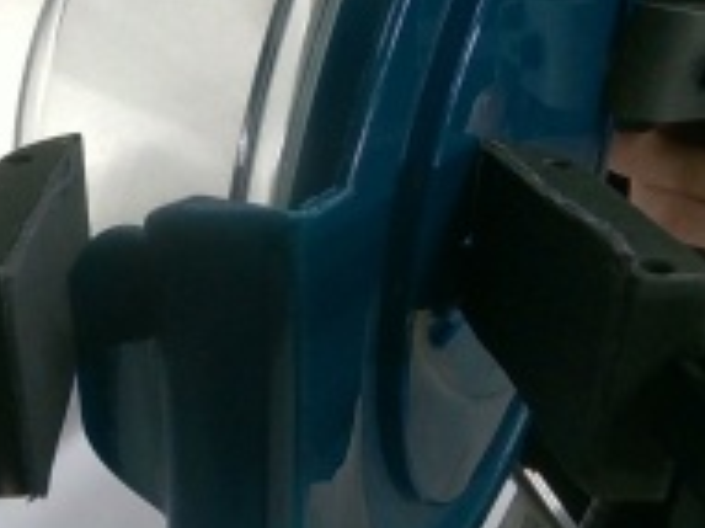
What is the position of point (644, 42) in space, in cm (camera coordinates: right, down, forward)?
(5.8, -4.5, 17.1)

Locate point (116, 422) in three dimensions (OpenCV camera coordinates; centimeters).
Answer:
(-3.0, 2.0, 10.0)

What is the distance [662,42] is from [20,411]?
145 mm

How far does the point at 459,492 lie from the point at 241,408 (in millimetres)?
91

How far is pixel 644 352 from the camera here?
85 millimetres

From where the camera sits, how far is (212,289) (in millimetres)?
82

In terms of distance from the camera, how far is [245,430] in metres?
0.09

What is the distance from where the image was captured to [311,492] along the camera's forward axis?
91mm

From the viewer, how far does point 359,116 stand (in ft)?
0.28

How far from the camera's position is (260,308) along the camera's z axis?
3.24 inches

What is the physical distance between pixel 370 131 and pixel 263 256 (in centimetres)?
1.8

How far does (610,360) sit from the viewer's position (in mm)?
87

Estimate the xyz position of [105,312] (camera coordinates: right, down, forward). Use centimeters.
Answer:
(-3.0, 0.6, 9.4)

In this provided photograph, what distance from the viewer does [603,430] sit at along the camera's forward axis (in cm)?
9.0

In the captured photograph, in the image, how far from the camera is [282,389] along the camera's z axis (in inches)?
3.35
